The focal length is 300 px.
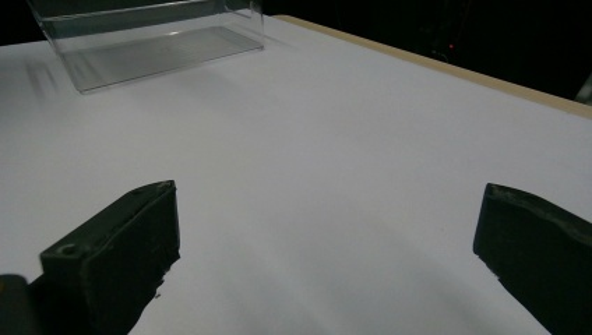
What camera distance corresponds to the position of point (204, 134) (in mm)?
276

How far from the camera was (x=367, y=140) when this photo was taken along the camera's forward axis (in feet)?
0.880

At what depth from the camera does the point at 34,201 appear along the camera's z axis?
0.696 ft

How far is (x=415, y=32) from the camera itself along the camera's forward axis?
46.72 inches

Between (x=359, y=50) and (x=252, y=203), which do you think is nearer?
(x=252, y=203)

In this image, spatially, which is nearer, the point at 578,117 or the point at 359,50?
the point at 578,117

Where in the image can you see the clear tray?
(150, 38)

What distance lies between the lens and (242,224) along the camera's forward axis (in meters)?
0.195

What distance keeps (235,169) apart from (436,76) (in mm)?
287

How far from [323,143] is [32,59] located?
1.497ft

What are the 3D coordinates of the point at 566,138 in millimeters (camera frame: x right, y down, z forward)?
(241, -25, 268)

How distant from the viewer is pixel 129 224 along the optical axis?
65mm

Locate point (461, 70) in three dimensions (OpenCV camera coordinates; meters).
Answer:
(0.216, -0.126, 0.394)

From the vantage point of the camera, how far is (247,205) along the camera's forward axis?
0.208 meters

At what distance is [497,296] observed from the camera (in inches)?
6.16

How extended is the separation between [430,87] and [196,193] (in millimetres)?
286

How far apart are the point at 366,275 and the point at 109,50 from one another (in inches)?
13.72

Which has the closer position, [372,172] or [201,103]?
[372,172]
